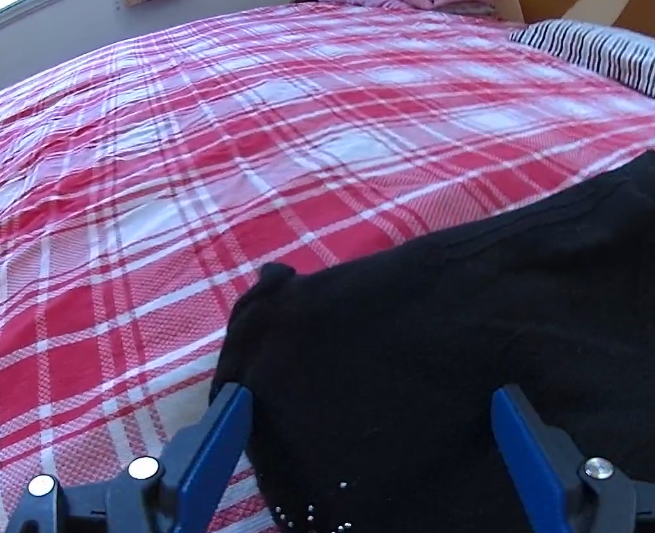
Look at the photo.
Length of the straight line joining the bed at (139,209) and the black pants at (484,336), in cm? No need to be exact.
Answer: 24 centimetres
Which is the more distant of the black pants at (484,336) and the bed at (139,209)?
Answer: the bed
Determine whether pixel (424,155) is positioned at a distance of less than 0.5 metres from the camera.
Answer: yes
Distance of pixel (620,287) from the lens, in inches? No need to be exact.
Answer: 5 inches
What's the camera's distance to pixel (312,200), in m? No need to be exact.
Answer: 0.25 metres
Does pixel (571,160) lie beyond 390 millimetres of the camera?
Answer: no
